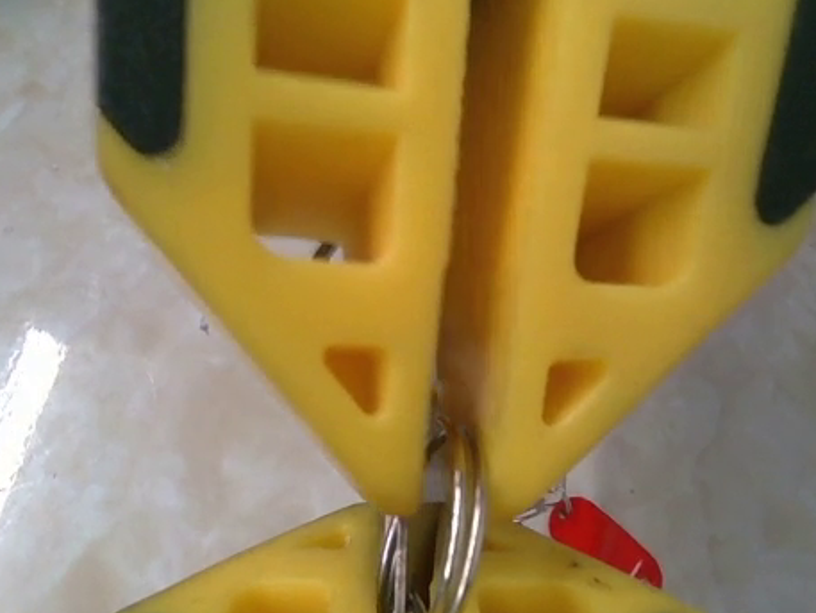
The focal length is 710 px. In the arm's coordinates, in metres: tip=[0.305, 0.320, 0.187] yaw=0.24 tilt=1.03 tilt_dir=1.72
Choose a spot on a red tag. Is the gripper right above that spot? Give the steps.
Red tag: at (581, 526)
Going straight down, the gripper lands at: (414, 544)
Error right in the picture: about 0.090 m
Error up in the picture: about 0.042 m
Picture right, in the arm's axes = (cos(yaw), sin(yaw)) = (cos(0.24), sin(0.24)) = (0.971, 0.238)
Picture up, in the arm's axes = (-sin(yaw), cos(yaw)) = (-0.238, 0.971)
Move = error right * picture right + error up * picture up = 0.090 * (0.971, 0.238) + 0.042 * (-0.238, 0.971) = (0.077, 0.062) m
New position = tip + move = (0.305, 0.320) + (0.077, 0.062) = (0.382, 0.382) m
Length of the move = sqrt(0.077^2 + 0.062^2) = 0.099 m
Lined up (within 0.02 m)? 0.099 >= 0.02, so no
